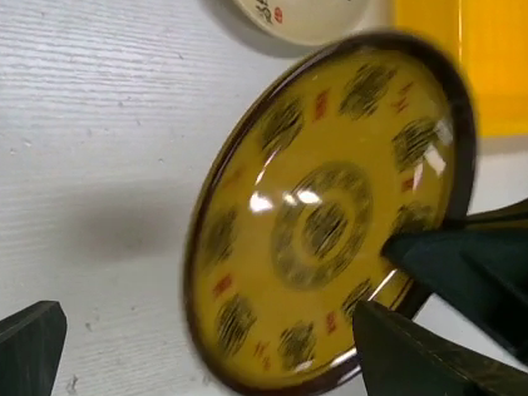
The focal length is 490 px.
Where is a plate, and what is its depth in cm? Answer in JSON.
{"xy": [351, 153], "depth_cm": 20.8}
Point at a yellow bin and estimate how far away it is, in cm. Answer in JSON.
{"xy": [527, 18], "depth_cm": 48.5}
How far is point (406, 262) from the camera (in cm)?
22.9
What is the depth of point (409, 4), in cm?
37.1
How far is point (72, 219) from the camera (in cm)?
27.2
